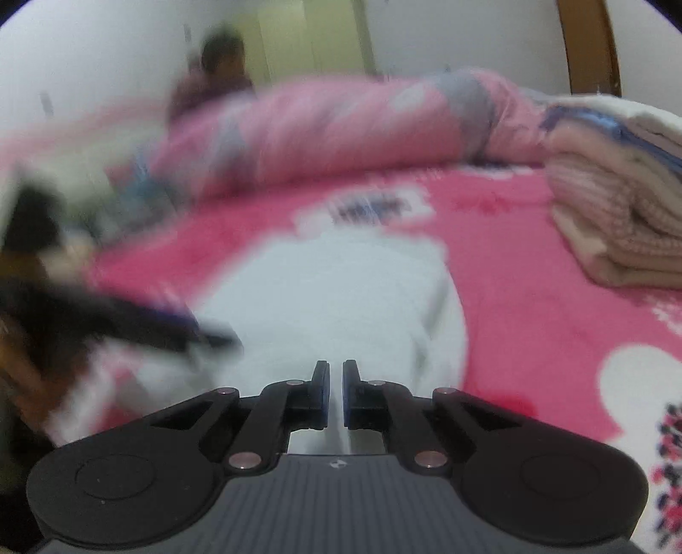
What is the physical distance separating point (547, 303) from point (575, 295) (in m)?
0.039

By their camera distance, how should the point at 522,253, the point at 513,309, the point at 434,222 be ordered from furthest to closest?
the point at 434,222, the point at 522,253, the point at 513,309

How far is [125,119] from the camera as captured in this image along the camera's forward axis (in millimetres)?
1184

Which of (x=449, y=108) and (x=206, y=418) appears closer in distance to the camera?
(x=206, y=418)

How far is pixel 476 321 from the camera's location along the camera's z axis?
0.255 m

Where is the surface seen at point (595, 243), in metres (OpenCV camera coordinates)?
(0.274, -0.053, 0.255)

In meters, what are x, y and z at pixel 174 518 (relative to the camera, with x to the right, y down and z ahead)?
(-0.027, 0.037, 0.037)

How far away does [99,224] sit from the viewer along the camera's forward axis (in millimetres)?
888

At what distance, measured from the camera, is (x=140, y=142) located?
50.46 inches

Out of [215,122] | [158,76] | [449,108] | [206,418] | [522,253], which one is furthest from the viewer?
[158,76]

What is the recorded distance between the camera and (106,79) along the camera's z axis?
1.028 metres

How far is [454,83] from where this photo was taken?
63.1 cm

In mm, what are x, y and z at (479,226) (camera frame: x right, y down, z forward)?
(208, -97, 432)

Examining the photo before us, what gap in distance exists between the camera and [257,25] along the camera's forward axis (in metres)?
1.644

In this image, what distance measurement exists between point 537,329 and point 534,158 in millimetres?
675

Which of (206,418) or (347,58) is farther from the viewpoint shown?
(347,58)

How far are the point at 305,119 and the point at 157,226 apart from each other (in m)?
0.476

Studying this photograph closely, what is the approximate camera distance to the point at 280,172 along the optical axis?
719mm

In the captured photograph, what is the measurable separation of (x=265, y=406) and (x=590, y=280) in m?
0.350

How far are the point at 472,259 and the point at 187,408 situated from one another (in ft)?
1.149

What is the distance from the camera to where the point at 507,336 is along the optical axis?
0.230 m

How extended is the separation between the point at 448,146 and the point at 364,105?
8.81 inches
